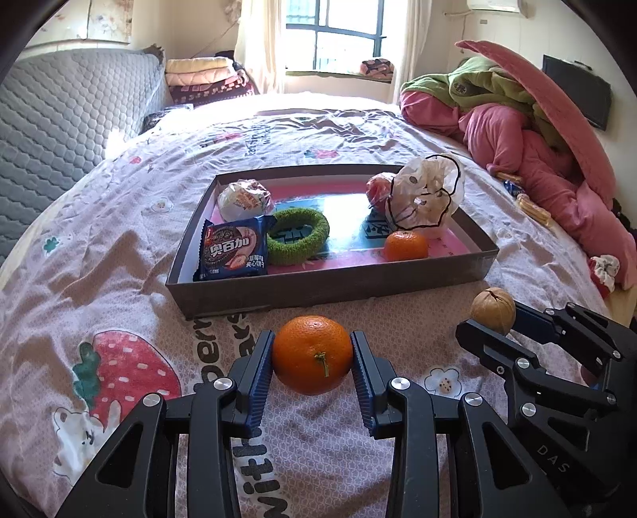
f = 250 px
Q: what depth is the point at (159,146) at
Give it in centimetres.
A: 50.3 cm
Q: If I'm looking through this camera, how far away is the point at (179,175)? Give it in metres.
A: 0.368 m
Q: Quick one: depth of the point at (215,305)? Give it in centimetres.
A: 17.8 cm
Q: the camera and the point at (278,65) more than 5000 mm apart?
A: no
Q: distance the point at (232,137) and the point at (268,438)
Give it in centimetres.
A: 61.7 cm
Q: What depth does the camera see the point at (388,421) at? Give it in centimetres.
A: 6.5 cm
